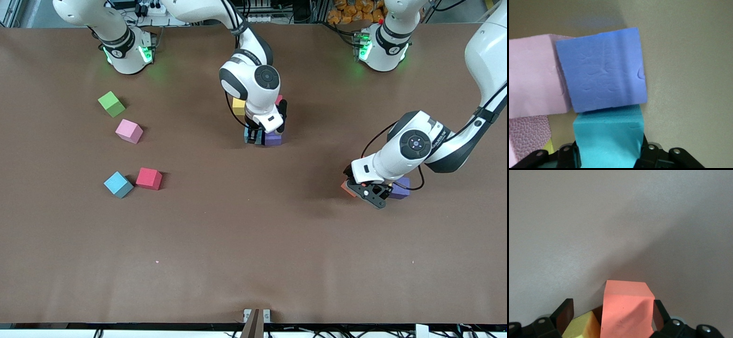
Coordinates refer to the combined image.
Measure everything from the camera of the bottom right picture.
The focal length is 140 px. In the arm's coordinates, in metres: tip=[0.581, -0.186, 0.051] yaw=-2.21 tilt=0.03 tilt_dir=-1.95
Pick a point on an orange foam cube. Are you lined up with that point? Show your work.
Orange foam cube: pixel (626, 309)
Going straight down, the gripper lands at: (613, 306)
Gap right in the picture ≈ 0.016 m
Gap up in the picture ≈ -0.003 m
Picture right, in the arm's axes = (cos(yaw), sin(yaw)) = (cos(-2.21), sin(-2.21)) = (-0.597, -0.803)
Picture up, in the arm's axes = (-sin(yaw), cos(yaw)) = (0.803, -0.597)
Move = gap right × picture right + gap up × picture up = 0.016 × (-0.597, -0.803) + (-0.003) × (0.803, -0.597) = (-0.012, -0.011) m
Target = tip + move = (0.581, -0.186) + (-0.012, -0.011) = (0.569, -0.197) m
Length of the move = √((-0.012)² + (-0.011)²) = 0.016 m
Lined up (within 0.02 m)? 0.016 < 0.02, so yes
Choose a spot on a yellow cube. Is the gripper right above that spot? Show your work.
Yellow cube: pixel (580, 327)
Going straight down, the gripper lands at: (613, 306)
Gap right in the picture ≈ -0.046 m
Gap up in the picture ≈ -0.038 m
Picture right, in the arm's axes = (cos(yaw), sin(yaw)) = (cos(-2.21), sin(-2.21)) = (-0.597, -0.803)
Picture up, in the arm's axes = (-sin(yaw), cos(yaw)) = (0.803, -0.597)
Move = gap right × picture right + gap up × picture up = -0.046 × (-0.597, -0.803) + (-0.038) × (0.803, -0.597) = (-0.003, 0.060) m
Target = tip + move = (0.581, -0.186) + (-0.003, 0.060) = (0.578, -0.126) m
Length of the move = √((-0.003)² + 0.060²) = 0.060 m
Lined up (within 0.02 m)? 0.060 ≥ 0.02, so no
